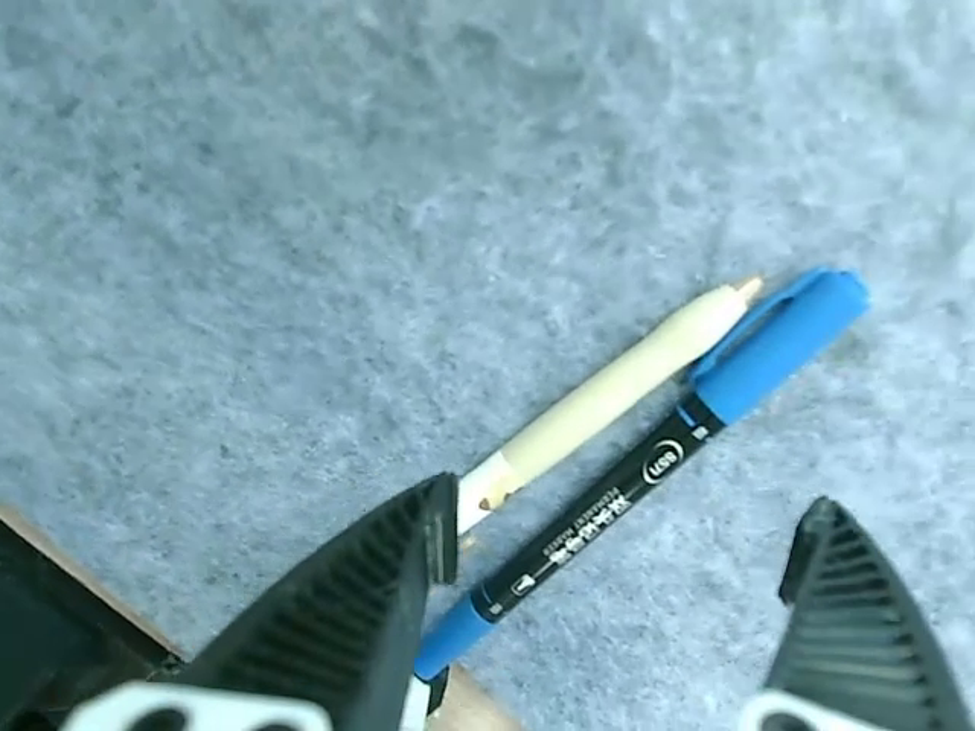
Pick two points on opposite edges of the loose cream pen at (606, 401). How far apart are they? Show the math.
Actual span ≈ 1.1 cm
Opposite edges: (588, 378), (618, 417)
Span in the image = √((618 − 588)² + (417 − 378)²) = 49 px
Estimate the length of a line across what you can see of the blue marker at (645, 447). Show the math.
Actual span ≈ 12.9 cm
Opposite edges: (434, 627), (851, 274)
Span in the image = √((851 − 434)² + (627 − 274)²) = 546 px
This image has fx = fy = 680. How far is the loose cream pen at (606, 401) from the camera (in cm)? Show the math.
Distance = focal length × actual span ÷ span in the image = 680 × 1.1 ÷ 49 = 15.3 cm
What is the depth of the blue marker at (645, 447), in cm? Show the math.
Distance = focal length × actual span ÷ span in the image = 680 × 12.9 ÷ 546 = 16.1 cm
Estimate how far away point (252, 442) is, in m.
0.164
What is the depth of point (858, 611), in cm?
8.9
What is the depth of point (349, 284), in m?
0.152
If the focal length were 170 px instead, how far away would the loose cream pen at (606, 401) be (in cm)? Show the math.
Distance = focal length × actual span ÷ span in the image = 170 × 1.1 ÷ 49 = 3.8 cm
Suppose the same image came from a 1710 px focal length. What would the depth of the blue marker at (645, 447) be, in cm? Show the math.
Distance = focal length × actual span ÷ span in the image = 1710 × 12.9 ÷ 546 = 40.4 cm
